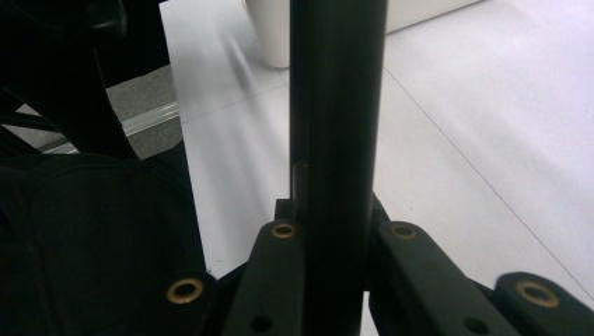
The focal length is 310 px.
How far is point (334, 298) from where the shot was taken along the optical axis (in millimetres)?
70

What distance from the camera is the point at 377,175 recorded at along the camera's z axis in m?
0.227

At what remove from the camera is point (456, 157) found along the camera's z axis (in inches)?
8.85

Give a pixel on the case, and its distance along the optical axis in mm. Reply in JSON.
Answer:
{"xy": [338, 105], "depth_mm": 56}

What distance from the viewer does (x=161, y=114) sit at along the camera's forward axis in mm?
1398

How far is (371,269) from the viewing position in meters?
0.077

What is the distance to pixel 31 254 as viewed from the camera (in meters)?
0.190

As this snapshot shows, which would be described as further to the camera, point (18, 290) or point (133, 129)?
point (133, 129)

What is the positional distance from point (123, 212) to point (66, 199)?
0.038 m

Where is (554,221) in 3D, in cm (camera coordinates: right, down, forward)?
(16.1, 3.3, 18.8)

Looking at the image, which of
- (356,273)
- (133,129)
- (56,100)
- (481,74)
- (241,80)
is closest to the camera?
(356,273)

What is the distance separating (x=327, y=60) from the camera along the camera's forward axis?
0.054 meters

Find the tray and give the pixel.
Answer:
(420, 11)

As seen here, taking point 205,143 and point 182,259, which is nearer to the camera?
point 182,259

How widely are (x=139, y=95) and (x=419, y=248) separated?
167.5cm

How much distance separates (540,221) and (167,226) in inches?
10.43

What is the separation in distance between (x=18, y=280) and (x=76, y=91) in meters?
0.285

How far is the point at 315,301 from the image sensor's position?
0.071m

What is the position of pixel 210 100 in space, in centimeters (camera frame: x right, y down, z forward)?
(-8.5, -6.9, 30.4)
